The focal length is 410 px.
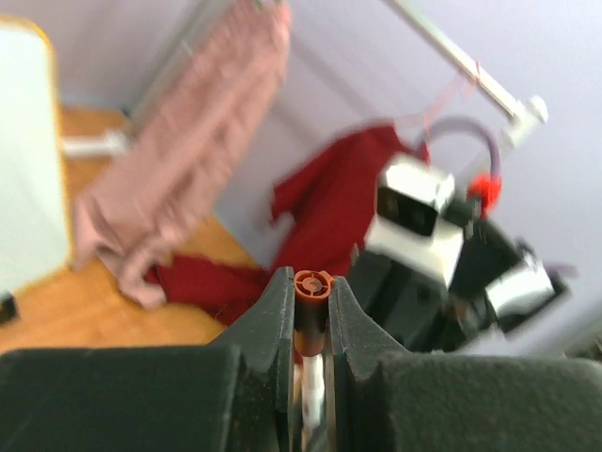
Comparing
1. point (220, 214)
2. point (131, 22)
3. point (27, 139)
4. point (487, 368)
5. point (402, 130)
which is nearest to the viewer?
point (487, 368)

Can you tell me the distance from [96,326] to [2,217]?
0.176 metres

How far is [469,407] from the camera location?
1.21 inches

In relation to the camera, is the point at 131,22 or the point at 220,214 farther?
the point at 220,214

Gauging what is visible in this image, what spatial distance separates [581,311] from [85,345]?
2.707ft

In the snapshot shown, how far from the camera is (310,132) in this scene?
0.849 metres

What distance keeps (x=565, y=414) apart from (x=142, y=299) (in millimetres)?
604

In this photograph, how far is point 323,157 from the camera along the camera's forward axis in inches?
31.86

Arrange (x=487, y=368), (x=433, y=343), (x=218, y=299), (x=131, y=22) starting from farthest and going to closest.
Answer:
(x=131, y=22), (x=218, y=299), (x=433, y=343), (x=487, y=368)

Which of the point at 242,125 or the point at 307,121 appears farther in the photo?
the point at 307,121

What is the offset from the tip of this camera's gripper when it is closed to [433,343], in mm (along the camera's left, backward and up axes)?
(-82, -112, -56)

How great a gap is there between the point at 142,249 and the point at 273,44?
0.329m

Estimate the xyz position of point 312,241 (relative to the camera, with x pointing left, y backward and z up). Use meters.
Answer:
(-0.021, -0.704, -0.027)

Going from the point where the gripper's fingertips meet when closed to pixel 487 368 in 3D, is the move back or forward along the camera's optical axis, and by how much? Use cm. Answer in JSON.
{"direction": "back", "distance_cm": 11.6}

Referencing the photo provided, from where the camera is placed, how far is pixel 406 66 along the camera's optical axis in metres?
0.763

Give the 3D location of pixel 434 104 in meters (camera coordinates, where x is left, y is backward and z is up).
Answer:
(-0.251, -0.757, 0.228)

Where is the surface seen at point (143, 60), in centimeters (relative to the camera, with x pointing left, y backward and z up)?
(35.0, -91.3, 36.8)

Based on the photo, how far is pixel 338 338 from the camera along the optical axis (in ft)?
0.278

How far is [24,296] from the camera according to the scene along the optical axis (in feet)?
1.587

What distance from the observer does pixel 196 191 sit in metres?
0.565

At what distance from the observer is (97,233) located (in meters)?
0.566

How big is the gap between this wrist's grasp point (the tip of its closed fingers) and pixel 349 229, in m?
0.531

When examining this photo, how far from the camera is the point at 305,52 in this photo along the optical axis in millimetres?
815

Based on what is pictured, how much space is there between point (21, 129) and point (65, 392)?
488mm

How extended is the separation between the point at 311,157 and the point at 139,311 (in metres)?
0.435

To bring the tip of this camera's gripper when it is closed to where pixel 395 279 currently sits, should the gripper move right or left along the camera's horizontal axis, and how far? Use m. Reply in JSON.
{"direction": "right", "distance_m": 0.054}

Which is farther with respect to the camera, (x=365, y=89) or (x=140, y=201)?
(x=365, y=89)
